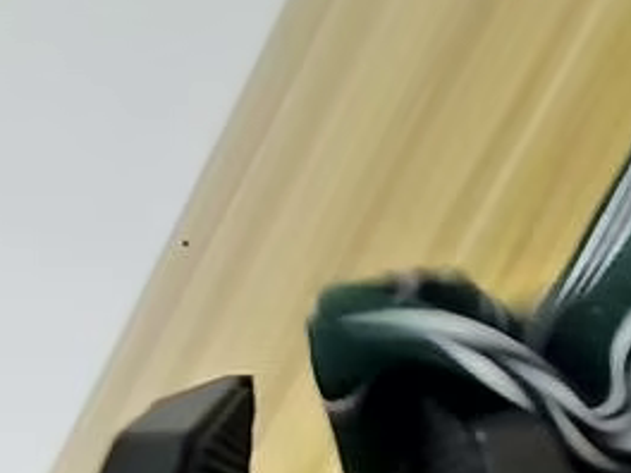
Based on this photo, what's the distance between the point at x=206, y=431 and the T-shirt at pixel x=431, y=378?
I get 2.9cm.
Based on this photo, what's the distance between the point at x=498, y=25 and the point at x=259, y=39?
I get 29.8cm.
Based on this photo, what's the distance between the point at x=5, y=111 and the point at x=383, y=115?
I get 28.8cm.
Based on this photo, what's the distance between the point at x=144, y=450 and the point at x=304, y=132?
I get 36.9cm.
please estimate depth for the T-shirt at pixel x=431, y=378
8.7cm.
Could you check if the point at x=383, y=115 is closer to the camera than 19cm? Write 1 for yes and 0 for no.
0
